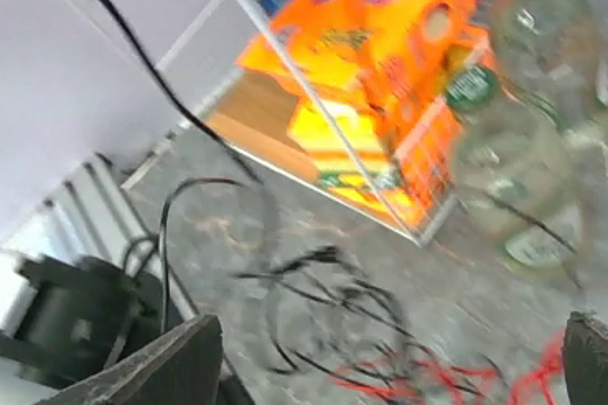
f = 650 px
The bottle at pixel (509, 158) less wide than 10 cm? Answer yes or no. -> Yes.
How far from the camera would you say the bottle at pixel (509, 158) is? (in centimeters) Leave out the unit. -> 33.3
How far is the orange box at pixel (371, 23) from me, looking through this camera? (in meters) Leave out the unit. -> 0.389
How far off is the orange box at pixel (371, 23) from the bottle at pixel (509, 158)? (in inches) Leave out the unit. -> 5.1
